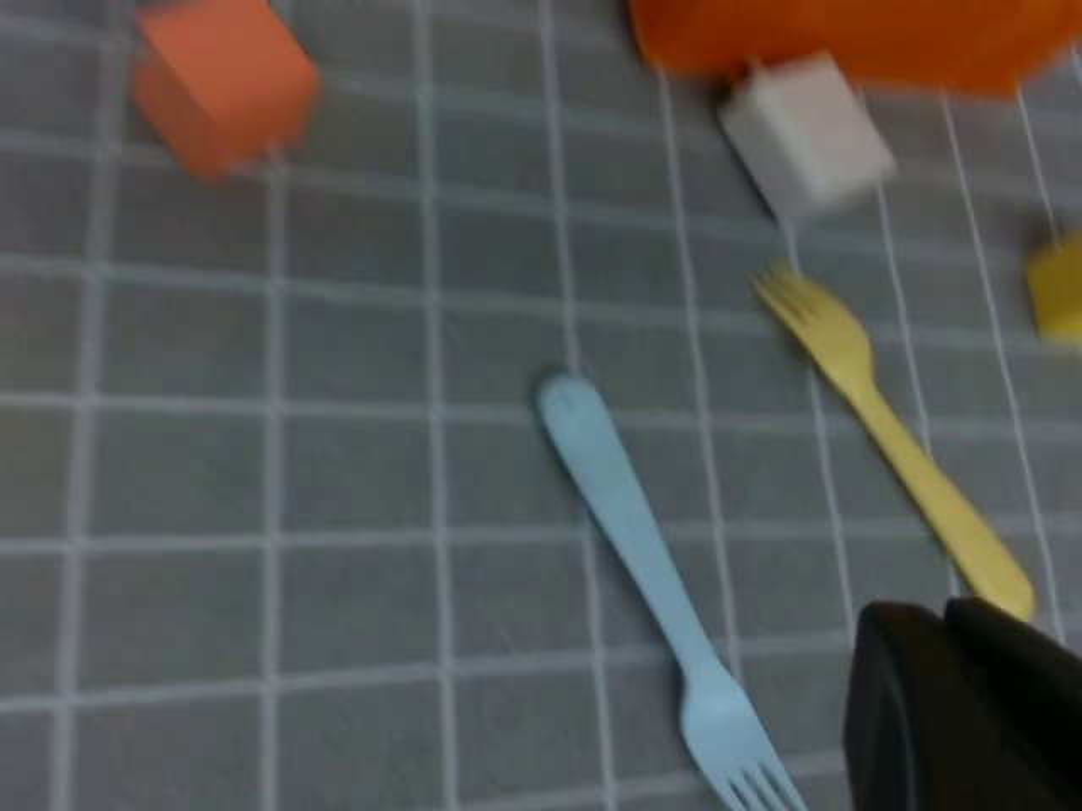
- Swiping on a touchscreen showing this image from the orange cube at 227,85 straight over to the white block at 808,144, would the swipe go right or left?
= right
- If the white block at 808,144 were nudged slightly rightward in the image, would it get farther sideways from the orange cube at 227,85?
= yes
